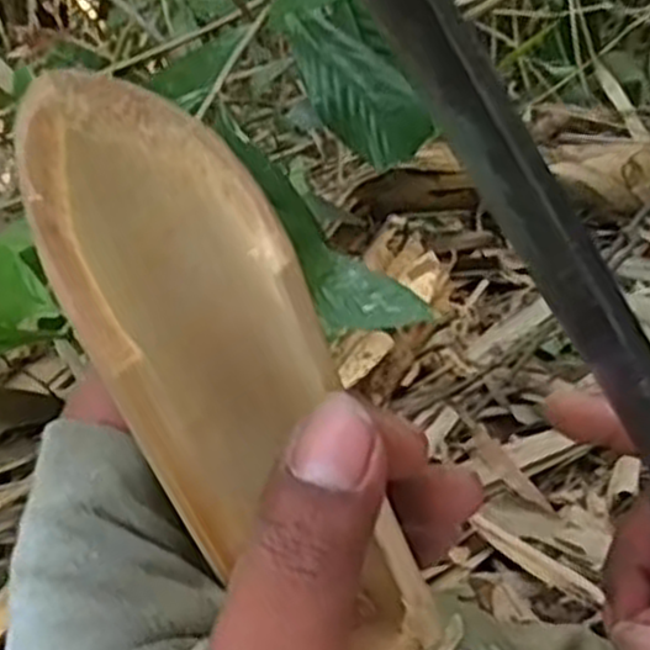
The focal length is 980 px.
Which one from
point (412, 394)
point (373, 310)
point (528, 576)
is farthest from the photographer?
point (412, 394)

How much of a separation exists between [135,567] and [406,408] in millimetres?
674

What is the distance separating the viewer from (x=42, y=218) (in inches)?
5.97

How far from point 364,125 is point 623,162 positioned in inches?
24.34

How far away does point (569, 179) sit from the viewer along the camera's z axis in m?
1.13

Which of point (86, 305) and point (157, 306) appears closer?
point (86, 305)

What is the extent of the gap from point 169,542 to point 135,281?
0.163 ft

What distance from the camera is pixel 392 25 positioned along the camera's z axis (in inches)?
79.57

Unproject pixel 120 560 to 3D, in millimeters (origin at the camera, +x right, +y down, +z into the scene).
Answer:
(-37, 43, 176)

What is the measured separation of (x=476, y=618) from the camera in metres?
0.61

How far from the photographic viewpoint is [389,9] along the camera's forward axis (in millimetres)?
2085

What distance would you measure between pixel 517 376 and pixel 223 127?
365mm

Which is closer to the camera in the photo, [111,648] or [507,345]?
[111,648]

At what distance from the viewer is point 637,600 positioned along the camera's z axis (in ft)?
0.95

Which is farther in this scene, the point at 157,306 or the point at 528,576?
the point at 528,576

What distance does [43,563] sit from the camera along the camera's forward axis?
17.5 centimetres

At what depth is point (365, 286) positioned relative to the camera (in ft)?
2.09

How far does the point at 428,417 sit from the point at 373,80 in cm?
28.0

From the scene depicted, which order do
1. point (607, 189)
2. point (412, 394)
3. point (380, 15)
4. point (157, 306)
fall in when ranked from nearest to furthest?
point (157, 306) → point (412, 394) → point (607, 189) → point (380, 15)

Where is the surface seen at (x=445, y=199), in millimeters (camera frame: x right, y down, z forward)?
(123, -127, 1021)

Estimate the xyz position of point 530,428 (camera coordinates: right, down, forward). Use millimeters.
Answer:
(179, 91, 854)

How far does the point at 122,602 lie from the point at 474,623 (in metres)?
0.47

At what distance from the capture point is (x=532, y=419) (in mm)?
856
